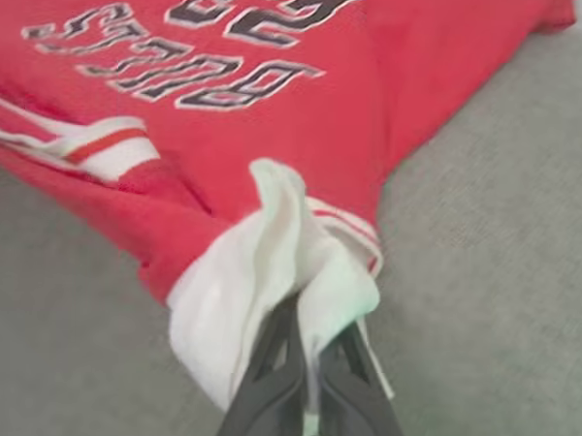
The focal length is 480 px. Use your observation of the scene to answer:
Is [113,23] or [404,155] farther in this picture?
[113,23]

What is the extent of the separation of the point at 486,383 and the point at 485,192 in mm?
88

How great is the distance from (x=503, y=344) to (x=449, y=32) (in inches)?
7.07

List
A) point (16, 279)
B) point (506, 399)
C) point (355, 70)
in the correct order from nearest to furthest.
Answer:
point (506, 399)
point (16, 279)
point (355, 70)

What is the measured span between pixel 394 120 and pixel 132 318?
15.1 centimetres

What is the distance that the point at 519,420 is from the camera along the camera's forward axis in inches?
6.50

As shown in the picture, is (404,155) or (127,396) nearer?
(127,396)

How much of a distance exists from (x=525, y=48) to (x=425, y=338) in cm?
20.0

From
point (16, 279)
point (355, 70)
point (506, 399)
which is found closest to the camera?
point (506, 399)

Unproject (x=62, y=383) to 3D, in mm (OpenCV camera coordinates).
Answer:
(-86, 63, 181)

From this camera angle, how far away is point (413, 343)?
0.180m

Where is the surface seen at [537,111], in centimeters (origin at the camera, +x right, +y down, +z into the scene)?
(13.1, -5.6, 25.0)

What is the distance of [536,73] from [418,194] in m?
0.122

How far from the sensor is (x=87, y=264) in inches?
8.04

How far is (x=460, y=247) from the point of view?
7.95 inches

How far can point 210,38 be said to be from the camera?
0.264 metres

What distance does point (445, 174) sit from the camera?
223mm

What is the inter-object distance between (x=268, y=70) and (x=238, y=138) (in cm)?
5.2

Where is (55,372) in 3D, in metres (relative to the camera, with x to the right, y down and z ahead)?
(-0.090, 0.059, 0.183)

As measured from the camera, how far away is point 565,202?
0.708 ft

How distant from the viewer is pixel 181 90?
0.234 m

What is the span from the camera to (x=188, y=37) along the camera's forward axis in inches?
10.41

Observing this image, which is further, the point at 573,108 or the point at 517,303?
the point at 573,108
